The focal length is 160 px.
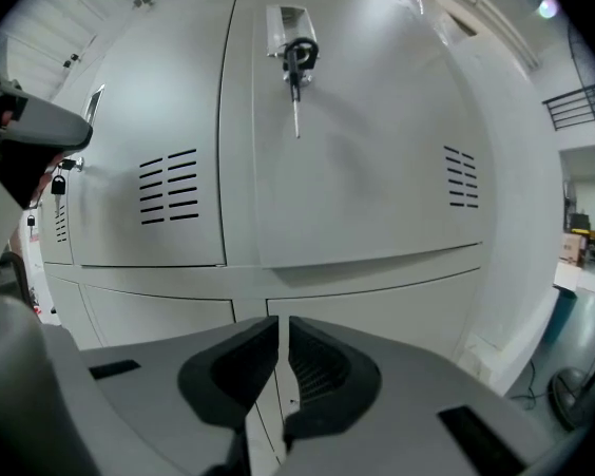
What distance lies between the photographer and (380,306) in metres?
0.130

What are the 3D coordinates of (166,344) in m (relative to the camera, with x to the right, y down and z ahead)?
(-0.062, 0.052, 0.053)

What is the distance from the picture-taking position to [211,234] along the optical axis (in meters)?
0.116

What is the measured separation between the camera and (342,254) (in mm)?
112

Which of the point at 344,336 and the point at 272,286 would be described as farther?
the point at 272,286

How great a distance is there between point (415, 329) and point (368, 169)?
0.169m

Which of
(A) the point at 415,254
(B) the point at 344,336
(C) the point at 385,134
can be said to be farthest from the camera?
(A) the point at 415,254

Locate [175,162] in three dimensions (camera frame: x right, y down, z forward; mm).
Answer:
(-102, -65, 106)

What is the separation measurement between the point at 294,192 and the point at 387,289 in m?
0.114

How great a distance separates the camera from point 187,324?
0.124m

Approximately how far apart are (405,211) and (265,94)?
13.8 cm

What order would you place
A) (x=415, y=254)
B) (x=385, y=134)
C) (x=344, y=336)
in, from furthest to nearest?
(x=415, y=254) → (x=385, y=134) → (x=344, y=336)

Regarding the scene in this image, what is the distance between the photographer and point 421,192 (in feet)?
0.369

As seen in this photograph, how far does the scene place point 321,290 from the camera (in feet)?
0.410

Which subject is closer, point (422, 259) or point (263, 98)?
point (263, 98)

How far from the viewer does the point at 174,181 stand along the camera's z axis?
110 mm

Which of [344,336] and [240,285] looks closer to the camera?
[344,336]

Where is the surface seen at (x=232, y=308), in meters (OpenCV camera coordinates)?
(-0.055, 0.061, 0.124)

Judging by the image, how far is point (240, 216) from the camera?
0.115 m

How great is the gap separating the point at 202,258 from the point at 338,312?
0.124 meters

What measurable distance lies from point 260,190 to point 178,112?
113 mm

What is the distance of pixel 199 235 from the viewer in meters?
0.115

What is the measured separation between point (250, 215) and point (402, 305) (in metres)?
0.159
